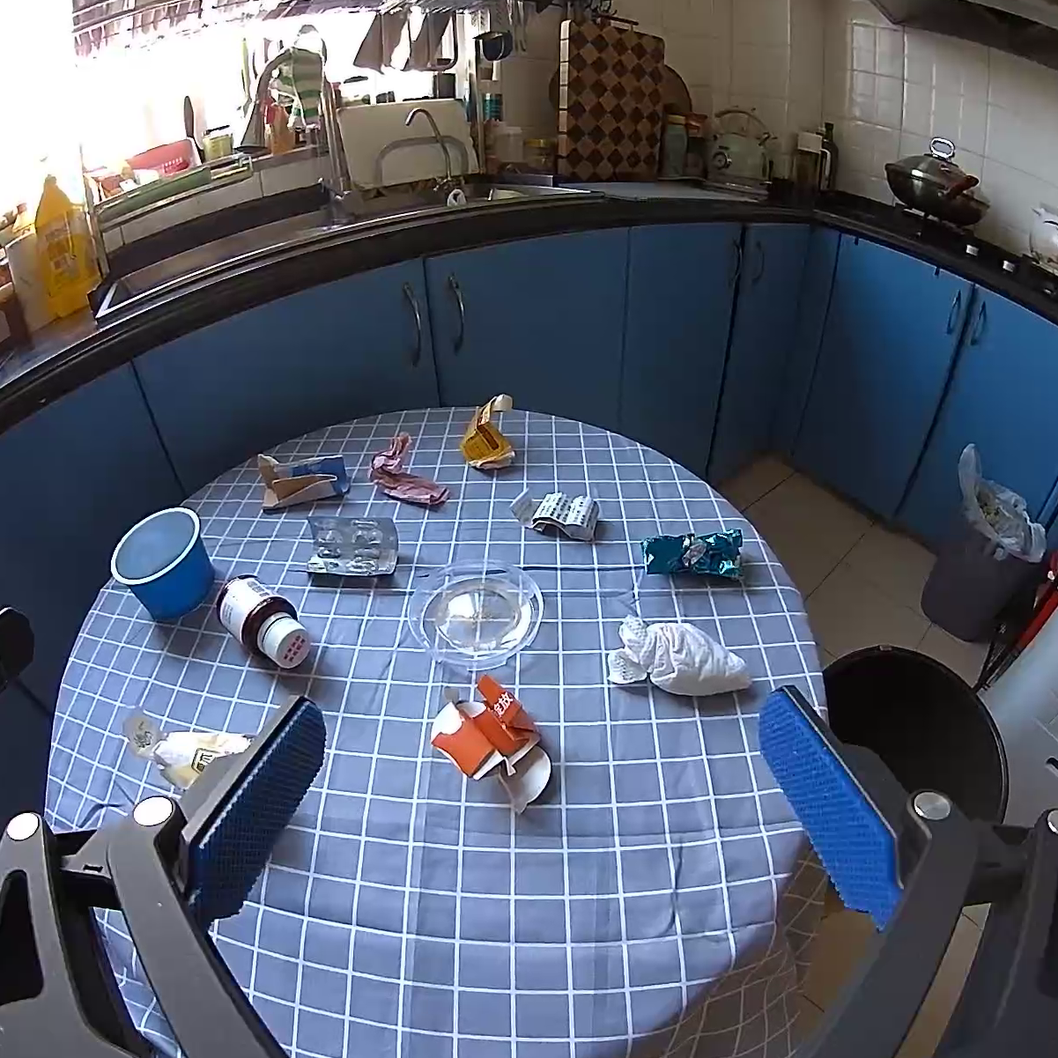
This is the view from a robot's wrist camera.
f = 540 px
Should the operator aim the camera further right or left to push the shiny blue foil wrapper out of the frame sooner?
left

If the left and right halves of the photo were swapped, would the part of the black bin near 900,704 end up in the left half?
yes

